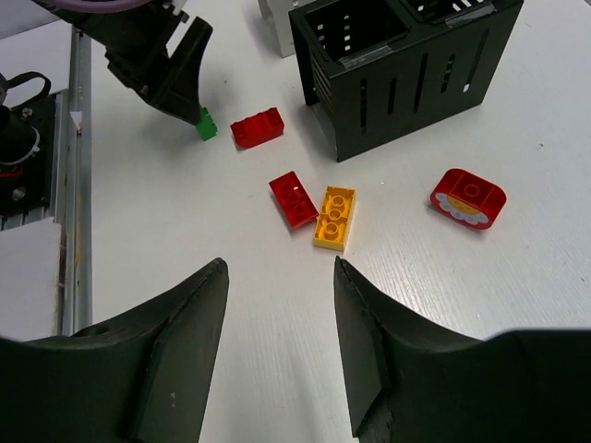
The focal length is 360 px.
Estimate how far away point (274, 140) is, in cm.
45.8
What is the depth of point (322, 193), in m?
0.414
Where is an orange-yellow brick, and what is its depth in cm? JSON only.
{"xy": [334, 217], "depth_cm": 38.9}
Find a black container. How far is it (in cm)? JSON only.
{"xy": [406, 65], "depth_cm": 33.4}
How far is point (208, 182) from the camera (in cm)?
44.7
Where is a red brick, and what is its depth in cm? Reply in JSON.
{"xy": [293, 198], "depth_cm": 39.9}
